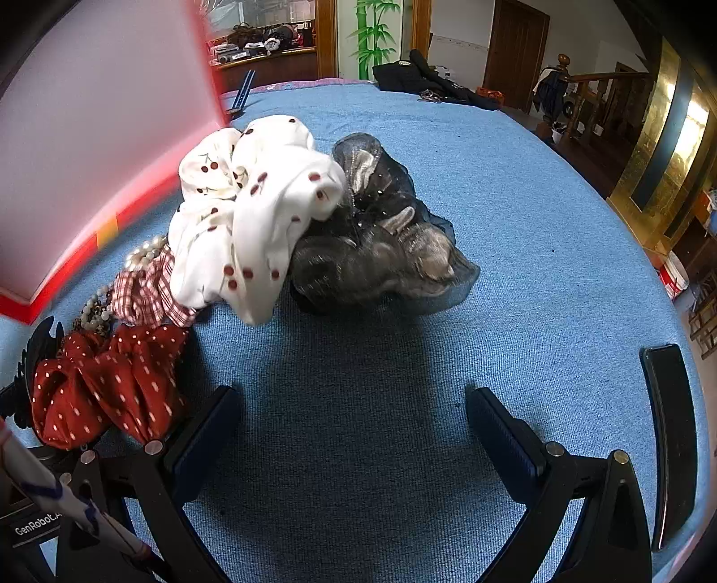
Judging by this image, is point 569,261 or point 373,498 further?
point 569,261

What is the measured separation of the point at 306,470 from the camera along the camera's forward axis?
0.104m

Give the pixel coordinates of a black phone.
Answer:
(672,431)

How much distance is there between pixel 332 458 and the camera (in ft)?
0.352

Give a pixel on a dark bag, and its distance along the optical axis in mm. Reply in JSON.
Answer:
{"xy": [426, 81], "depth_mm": 379}

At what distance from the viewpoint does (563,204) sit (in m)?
0.212

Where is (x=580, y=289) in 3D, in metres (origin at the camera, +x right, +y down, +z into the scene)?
(0.170, -0.015, 0.154)

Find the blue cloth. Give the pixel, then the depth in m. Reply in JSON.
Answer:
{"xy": [516, 224], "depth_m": 0.188}

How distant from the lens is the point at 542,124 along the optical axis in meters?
1.822

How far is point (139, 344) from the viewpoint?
105mm

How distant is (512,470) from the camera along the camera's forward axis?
67 mm

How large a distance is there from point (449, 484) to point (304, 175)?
13.8 centimetres

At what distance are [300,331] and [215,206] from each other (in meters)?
0.075

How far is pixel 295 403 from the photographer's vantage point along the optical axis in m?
0.121

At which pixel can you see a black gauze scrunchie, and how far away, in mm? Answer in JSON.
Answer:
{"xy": [381, 242], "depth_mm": 110}

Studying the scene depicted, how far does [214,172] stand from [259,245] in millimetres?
56

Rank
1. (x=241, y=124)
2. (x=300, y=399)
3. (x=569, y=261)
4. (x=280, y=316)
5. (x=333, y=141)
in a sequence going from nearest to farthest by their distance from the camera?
(x=300, y=399) < (x=280, y=316) < (x=569, y=261) < (x=333, y=141) < (x=241, y=124)

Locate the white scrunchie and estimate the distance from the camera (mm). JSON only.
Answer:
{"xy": [251, 215], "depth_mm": 85}

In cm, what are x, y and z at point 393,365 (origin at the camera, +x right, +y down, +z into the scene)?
(1.9, 2.7, 13.0)

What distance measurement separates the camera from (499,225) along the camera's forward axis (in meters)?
0.186

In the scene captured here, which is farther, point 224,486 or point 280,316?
point 280,316
